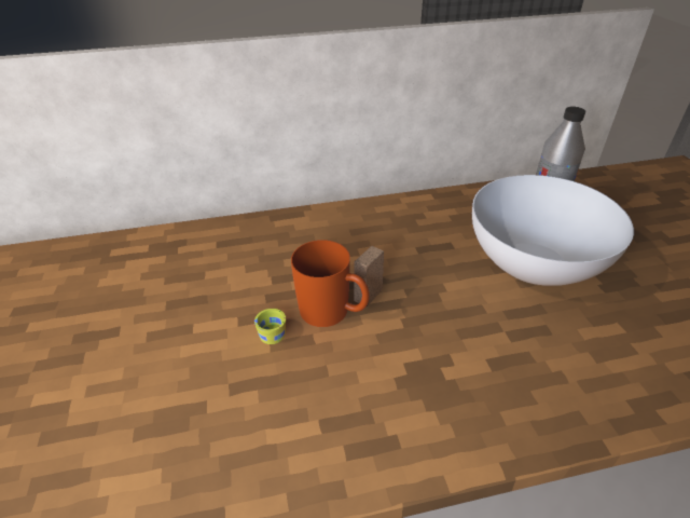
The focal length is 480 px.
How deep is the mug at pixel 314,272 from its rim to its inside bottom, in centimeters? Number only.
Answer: 10
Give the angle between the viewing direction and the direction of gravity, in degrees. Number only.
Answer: 50
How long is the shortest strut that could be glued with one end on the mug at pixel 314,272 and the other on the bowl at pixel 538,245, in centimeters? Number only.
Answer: 19
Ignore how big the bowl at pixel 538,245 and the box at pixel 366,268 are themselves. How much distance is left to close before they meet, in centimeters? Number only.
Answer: 14
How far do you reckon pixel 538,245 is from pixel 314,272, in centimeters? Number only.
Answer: 39
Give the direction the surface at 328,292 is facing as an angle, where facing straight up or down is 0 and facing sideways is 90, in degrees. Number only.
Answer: 88
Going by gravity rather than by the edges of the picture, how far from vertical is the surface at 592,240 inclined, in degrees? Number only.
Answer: 38
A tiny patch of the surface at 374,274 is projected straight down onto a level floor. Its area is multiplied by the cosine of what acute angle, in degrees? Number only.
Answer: 90
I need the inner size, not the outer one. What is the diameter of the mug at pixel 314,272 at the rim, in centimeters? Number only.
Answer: 8
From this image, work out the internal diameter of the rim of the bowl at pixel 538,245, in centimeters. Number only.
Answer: 22
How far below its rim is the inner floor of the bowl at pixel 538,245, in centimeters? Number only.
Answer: 10
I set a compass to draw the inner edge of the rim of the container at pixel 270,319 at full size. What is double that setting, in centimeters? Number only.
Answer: 4
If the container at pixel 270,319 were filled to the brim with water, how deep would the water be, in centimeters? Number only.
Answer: 3
